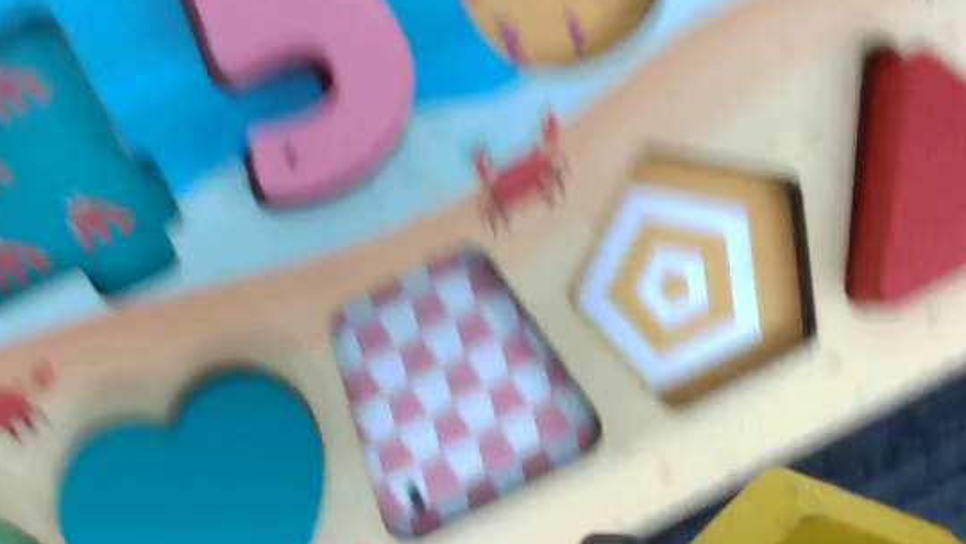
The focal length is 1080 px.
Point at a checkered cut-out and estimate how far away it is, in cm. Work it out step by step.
Pixel: (467, 405)
Edge pixels: (396, 281), (502, 493)
Span in the image = sqrt((502 - 396)^2 + (493 - 281)^2) = 237 px
True span: about 3.8 cm
Depth = focal length * true span / span in the image = 1080 * 3.8 / 237 = 17.3 cm
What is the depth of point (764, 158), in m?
0.18
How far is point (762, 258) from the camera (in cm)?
17.8
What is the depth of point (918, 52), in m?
0.18
